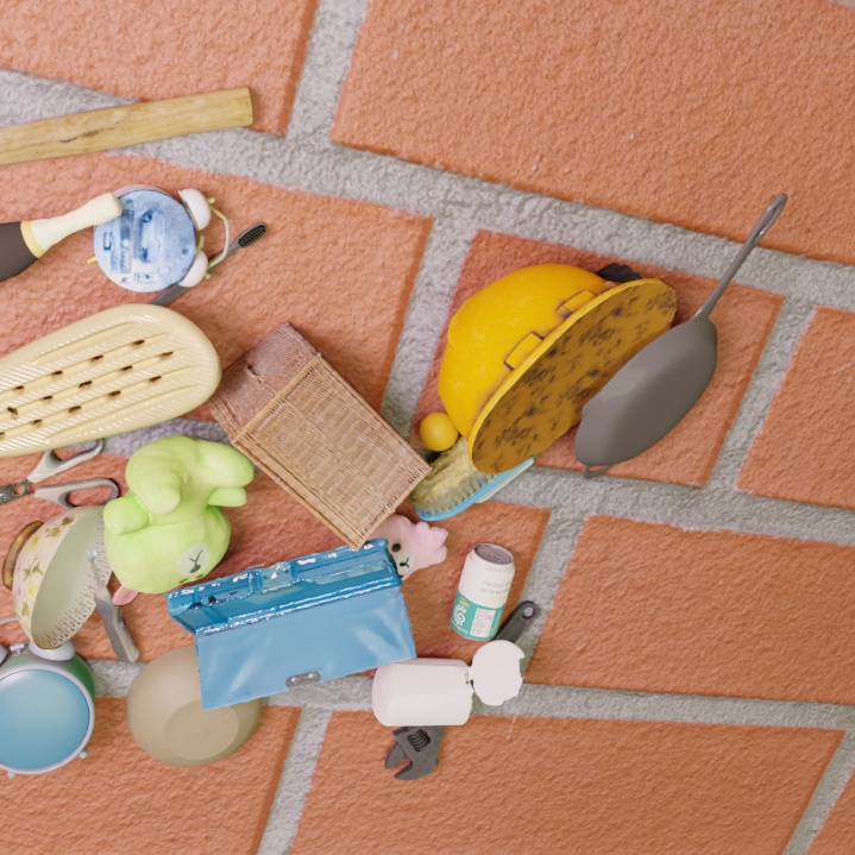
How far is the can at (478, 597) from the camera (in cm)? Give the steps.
Edge pixels: (496, 544), (469, 639)
Real size parallel to the image plane ≈ 11.0 cm
Size in pixels = sqrt((496 - 469)^2 + (639 - 544)^2) = 99 px
Focal length ≈ 1090 px
Distance from the camera = focal length * real size / size in pixels = 1090 * 11.0 / 99 = 121.1 cm
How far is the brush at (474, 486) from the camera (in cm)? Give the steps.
Edge pixels: (410, 497), (534, 459)
Real size parallel to the image plane ≈ 13.7 cm
Size in pixels = sqrt((534 - 410)^2 + (497 - 459)^2) = 130 px
Distance from the camera = focal length * real size / size in pixels = 1090 * 13.7 / 130 = 114.9 cm
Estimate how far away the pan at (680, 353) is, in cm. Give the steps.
Edge pixels: (786, 201), (576, 432)
Real size parallel to the image plane ≈ 31.3 cm
Size in pixels = sqrt((786 - 576)^2 + (432 - 201)^2) = 312 px
Distance from the camera = focal length * real size / size in pixels = 1090 * 31.3 / 312 = 109.3 cm
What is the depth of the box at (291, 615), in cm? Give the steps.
Edge pixels: (195, 649), (403, 594)
Real size parallel to the image plane ≈ 21.4 cm
Size in pixels = sqrt((403 - 195)^2 + (649 - 594)^2) = 215 px
Distance from the camera = focal length * real size / size in pixels = 1090 * 21.4 / 215 = 108.5 cm
